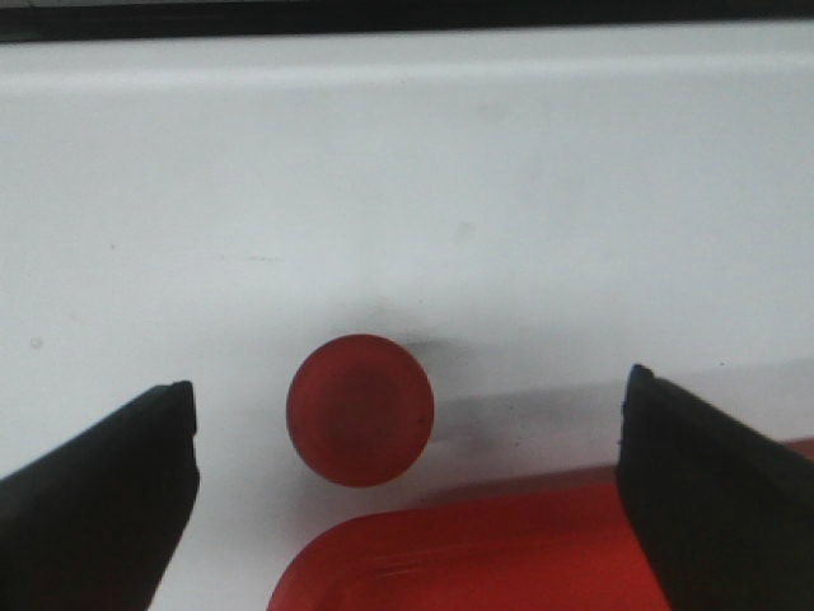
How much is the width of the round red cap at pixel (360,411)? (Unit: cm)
3.9 centimetres

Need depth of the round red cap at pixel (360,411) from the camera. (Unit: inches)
6.4 inches

